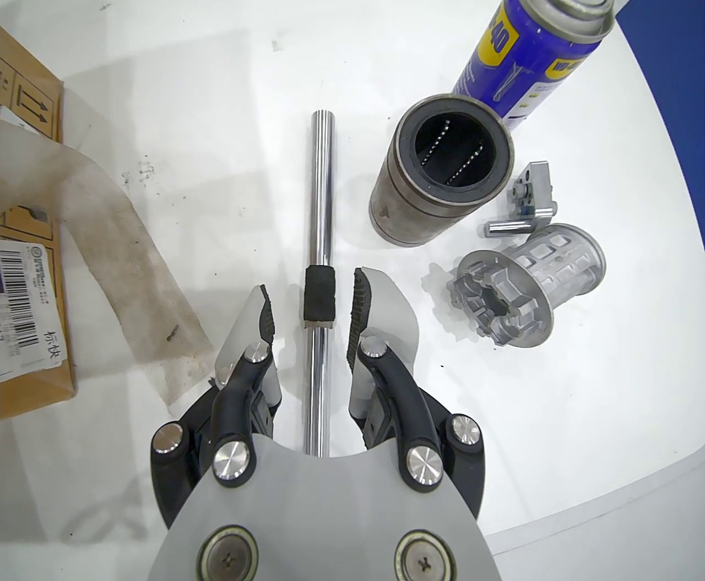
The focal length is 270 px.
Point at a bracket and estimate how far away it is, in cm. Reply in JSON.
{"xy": [531, 197], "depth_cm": 15.6}
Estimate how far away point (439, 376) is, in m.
0.17
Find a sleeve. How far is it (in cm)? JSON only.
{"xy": [439, 170], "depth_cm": 14.3}
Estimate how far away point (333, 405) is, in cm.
16.6
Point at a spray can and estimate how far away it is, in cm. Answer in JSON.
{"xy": [529, 54], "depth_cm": 10.0}
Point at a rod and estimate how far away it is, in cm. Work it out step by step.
Pixel: (320, 221)
Opposite edges: (305, 282), (335, 283)
Span in the image = √((335 − 305)² + (283 − 282)²) = 30 px
True span ≈ 1.7 cm
Depth = focal length × true span / span in the image = 270 × 1.7 / 30 = 15.3 cm
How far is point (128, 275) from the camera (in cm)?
16.5
